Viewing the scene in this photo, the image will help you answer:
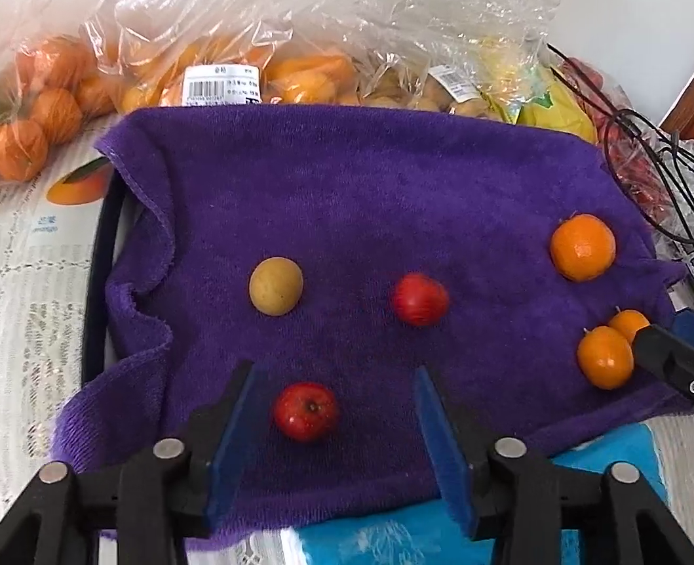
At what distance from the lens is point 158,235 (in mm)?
181

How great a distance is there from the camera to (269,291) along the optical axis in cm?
17.0

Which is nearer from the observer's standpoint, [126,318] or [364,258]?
[126,318]

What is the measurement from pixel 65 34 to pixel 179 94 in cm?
10.6

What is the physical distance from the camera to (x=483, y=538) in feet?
0.208

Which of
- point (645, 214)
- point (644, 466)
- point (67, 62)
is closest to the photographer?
point (644, 466)

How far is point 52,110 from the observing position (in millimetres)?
194

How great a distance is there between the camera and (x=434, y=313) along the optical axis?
0.183 m

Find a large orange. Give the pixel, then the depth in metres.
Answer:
(583, 248), 0.211 metres

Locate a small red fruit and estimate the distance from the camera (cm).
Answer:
(307, 411), 14.7 cm

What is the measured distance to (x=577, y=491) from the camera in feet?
0.213

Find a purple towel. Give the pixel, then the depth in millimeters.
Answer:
(379, 181), 243 millimeters

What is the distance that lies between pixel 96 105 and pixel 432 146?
0.778 feet

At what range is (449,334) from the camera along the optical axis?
198 mm

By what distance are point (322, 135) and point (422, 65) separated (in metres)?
0.089

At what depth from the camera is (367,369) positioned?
18.0 cm

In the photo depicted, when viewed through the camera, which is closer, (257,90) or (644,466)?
(644,466)

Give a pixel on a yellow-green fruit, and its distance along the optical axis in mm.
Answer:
[275, 286], 170 mm

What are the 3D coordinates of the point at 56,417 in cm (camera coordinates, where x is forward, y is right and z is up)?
(13.7, -12.8, -6.1)

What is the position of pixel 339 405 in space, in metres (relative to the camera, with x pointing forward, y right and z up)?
(0.169, -0.003, -0.053)

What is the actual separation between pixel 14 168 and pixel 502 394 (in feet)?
1.015
